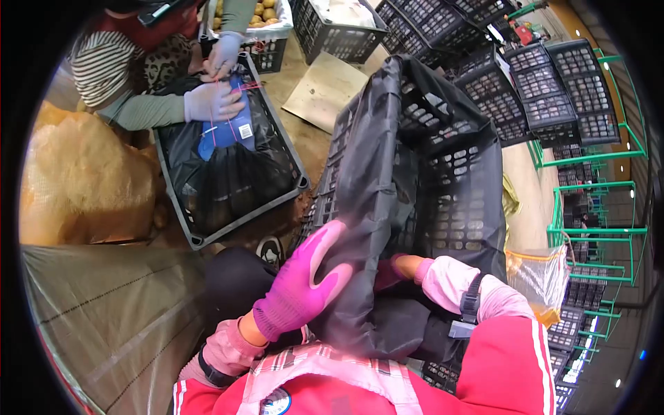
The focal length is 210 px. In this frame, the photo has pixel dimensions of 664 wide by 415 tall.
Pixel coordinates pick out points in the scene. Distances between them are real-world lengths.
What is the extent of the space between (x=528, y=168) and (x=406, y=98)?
2.32 metres

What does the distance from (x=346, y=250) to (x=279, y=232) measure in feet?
1.79

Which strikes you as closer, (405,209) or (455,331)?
(455,331)

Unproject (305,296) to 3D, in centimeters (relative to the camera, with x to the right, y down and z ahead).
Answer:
(-4.3, 8.6, 23.8)

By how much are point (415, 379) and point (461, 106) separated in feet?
1.68

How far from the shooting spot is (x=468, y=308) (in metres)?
0.28

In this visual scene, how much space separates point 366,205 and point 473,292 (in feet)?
0.73

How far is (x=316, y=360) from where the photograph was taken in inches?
8.29

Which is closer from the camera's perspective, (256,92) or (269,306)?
(269,306)

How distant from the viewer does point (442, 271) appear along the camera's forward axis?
0.33 meters

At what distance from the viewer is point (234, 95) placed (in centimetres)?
39.6

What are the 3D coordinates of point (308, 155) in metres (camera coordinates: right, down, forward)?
(-0.128, -0.264, 0.788)

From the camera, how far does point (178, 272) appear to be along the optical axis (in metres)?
0.35

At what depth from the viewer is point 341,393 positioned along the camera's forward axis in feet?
0.60

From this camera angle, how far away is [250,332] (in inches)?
9.49

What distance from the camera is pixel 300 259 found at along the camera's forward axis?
0.844 ft

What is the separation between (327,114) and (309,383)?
34.87 inches

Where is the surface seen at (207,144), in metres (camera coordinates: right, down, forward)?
(-0.340, -0.202, 0.434)

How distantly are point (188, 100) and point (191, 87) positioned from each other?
0.171 ft

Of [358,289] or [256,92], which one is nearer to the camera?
[358,289]

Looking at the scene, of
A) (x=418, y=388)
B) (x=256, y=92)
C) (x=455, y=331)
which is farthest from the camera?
(x=256, y=92)

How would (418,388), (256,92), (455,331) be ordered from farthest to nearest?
(256,92), (455,331), (418,388)

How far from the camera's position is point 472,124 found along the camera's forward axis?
41.6cm
